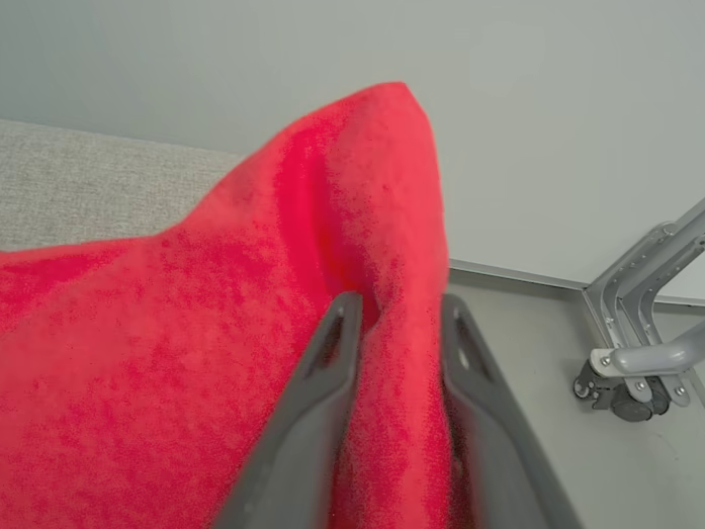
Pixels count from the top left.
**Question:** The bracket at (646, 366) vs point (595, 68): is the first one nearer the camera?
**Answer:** No

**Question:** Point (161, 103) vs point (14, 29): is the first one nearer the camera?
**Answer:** No

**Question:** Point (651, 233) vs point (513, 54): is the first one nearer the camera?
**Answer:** No

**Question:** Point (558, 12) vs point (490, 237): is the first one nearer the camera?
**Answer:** Yes

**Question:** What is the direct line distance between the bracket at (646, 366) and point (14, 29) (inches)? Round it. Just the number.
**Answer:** 32

